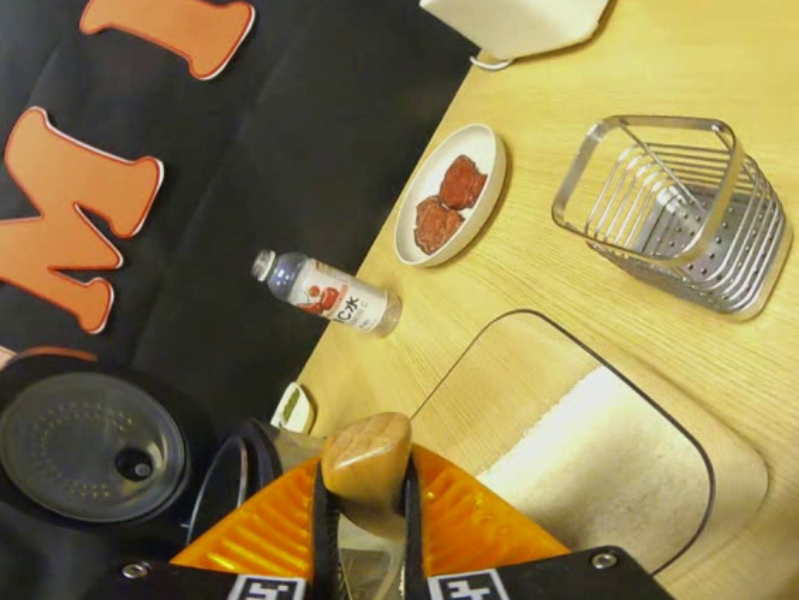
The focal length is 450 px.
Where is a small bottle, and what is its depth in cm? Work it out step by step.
Pixel: (304, 282)
Endpoints: (255, 261), (395, 322)
Span in pixels = sqrt((395 - 255)^2 + (322 - 261)^2) = 153 px
Physical span: about 19.0 cm
Distance = focal length * physical span / span in pixels = 450 * 19.0 / 153 = 55.9 cm
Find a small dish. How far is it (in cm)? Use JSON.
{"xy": [474, 145], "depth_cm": 55.4}
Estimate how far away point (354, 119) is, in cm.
72.8
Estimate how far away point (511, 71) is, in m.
0.58
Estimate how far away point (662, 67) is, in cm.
29.7
